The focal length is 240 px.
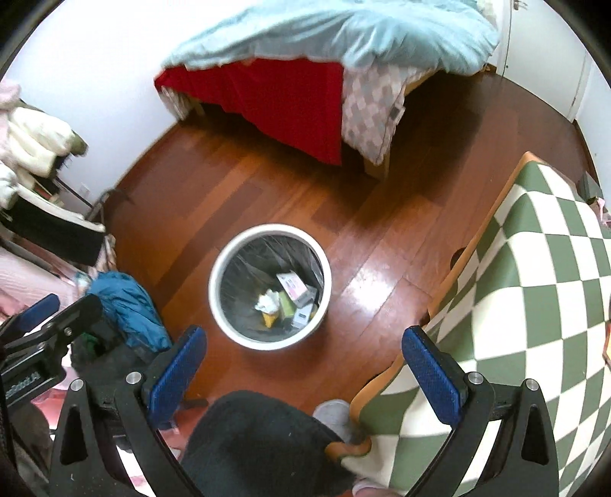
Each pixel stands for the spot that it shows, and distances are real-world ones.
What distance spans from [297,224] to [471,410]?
0.786 m

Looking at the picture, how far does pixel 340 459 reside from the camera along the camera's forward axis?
213 mm

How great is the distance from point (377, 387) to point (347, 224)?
56.1 cm

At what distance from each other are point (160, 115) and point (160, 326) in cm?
146.6

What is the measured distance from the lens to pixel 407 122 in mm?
907

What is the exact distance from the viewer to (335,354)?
0.624m

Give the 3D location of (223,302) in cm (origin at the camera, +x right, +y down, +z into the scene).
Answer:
(-17.0, 8.9, 47.5)

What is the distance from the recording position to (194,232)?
914 millimetres

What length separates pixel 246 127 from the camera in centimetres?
113.6

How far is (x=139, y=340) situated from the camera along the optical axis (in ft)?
1.804

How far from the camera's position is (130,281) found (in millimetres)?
726

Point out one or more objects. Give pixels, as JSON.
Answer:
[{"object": "dark-trousered leg", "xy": [259, 447]}, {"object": "green-and-white checkered cloth", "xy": [535, 290]}]

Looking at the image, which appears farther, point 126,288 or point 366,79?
point 126,288

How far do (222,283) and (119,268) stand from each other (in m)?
0.931

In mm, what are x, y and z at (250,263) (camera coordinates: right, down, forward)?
(-126, 5, 549)

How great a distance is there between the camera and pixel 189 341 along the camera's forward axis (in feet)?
0.285

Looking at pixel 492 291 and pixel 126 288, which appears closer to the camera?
pixel 492 291

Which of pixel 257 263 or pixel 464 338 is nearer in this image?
pixel 464 338
